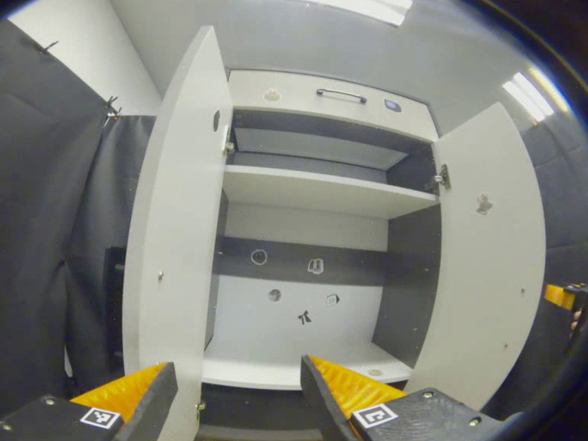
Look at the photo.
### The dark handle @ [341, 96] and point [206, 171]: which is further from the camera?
the dark handle @ [341, 96]

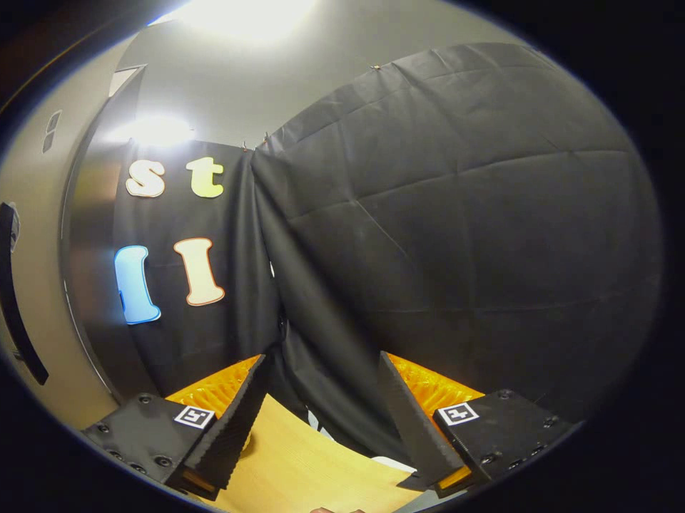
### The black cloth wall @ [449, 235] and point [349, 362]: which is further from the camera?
point [349, 362]

